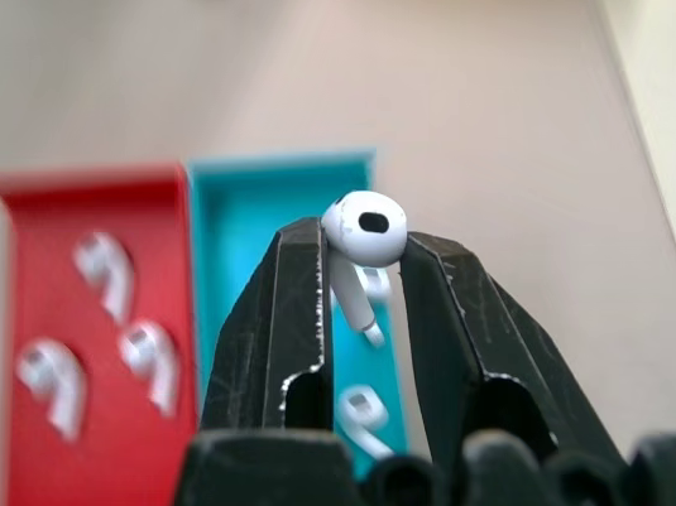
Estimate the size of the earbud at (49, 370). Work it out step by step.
Physical size ~ 3.1 cm
Endpoints: (30, 344), (81, 415)
Size in the image = sqrt((81 - 30)**2 + (415 - 344)**2) = 87 px
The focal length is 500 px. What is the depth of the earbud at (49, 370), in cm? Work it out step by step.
Distance = focal length * physical size / size in the image = 500 * 3.1 / 87 = 17.8 cm
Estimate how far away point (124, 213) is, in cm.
19.3
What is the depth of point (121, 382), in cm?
17.7
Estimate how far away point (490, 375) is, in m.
0.06
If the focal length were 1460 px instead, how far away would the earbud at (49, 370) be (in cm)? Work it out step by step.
Distance = focal length * physical size / size in the image = 1460 * 3.1 / 87 = 52.0 cm
